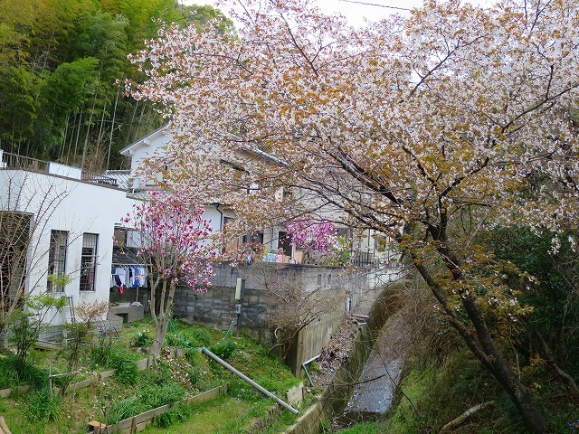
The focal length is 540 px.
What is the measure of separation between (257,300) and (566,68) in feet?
30.2

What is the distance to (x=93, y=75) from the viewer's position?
17.0 m

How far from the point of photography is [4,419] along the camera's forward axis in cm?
612

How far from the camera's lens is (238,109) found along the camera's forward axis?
6.17 m

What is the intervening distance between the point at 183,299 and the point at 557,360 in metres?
9.17

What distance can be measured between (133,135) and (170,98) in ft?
55.1

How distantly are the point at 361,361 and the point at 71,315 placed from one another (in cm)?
802

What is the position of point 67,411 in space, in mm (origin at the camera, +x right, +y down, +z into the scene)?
(-2986, 2621, 7262)

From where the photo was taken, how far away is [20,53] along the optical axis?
15203 millimetres

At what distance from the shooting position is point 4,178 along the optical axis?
933 cm

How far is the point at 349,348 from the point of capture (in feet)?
47.8

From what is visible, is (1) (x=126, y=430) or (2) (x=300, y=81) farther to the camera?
(1) (x=126, y=430)

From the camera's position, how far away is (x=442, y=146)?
5.01m

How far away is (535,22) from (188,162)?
13.4 ft

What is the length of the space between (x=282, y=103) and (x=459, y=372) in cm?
468

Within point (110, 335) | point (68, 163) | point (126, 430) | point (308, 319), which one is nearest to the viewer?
point (126, 430)

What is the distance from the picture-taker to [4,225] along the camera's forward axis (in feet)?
26.8

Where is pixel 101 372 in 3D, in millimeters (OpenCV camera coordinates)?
(-2903, 2413, 8352)

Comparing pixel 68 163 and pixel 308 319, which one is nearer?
pixel 308 319

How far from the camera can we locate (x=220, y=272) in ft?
44.0

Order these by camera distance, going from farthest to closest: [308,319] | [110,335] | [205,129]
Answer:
[308,319] > [110,335] > [205,129]

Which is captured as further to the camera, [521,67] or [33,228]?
[33,228]

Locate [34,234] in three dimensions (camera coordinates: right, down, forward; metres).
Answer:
(-4.36, 0.30, 9.25)
